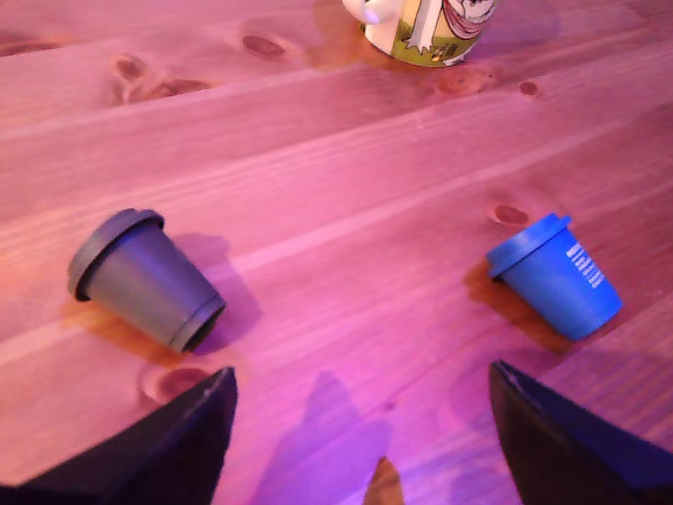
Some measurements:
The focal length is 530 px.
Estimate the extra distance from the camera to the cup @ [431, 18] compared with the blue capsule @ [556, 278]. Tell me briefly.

7.8 centimetres behind.

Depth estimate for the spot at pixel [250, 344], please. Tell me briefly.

Maybe 18.2 centimetres.

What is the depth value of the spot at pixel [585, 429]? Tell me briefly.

It's roughly 9.1 centimetres from the lens.

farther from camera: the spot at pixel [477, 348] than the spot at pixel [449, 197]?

No.

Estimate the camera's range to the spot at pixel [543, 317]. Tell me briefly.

Somewhere near 21.0 centimetres.

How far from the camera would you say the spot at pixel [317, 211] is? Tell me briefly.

I'd estimate 22.1 centimetres.

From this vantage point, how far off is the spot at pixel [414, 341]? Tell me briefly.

Roughly 19.4 centimetres.

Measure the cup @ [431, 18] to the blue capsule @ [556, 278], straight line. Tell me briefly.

Estimated: 15.4 centimetres.

